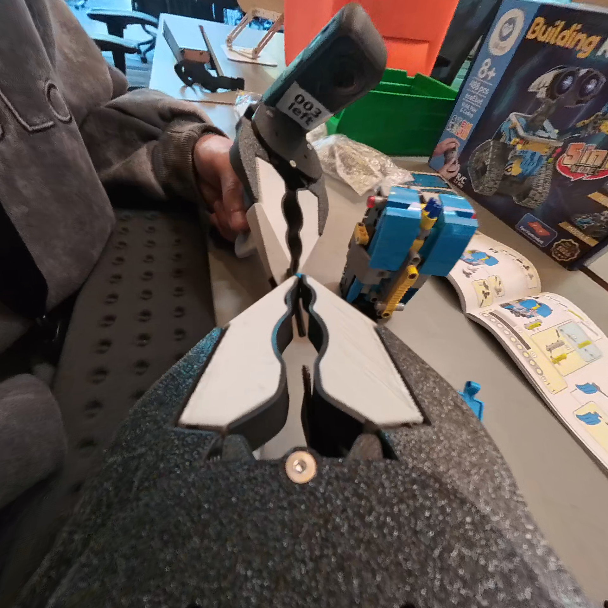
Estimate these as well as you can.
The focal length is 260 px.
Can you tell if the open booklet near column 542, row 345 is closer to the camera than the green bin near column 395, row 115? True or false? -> true
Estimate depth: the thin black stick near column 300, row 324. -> 6.6 inches
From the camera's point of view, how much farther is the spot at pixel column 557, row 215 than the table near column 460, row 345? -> 4.2 inches
